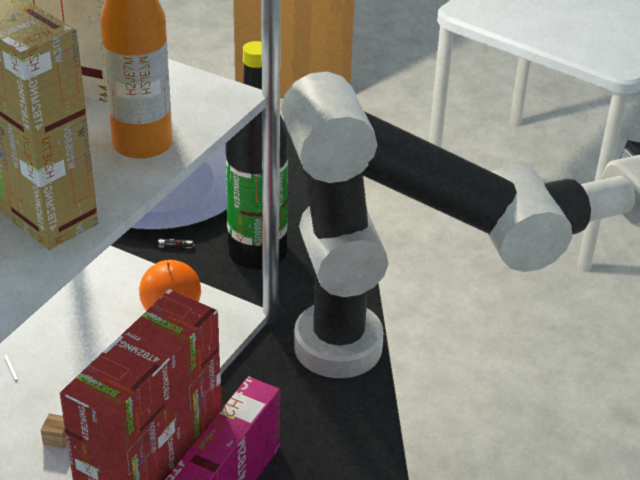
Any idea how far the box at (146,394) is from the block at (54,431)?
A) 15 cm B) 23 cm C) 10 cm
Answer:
B)
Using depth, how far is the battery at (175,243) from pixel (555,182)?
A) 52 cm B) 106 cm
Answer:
A)
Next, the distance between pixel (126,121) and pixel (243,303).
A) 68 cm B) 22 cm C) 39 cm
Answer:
C)
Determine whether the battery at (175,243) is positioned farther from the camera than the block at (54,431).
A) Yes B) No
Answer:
A)
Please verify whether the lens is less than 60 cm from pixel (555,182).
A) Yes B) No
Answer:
B)
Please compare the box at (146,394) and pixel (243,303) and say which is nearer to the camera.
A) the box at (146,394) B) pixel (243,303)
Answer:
A)
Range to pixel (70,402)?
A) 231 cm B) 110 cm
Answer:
B)
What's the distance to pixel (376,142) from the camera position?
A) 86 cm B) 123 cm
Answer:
B)
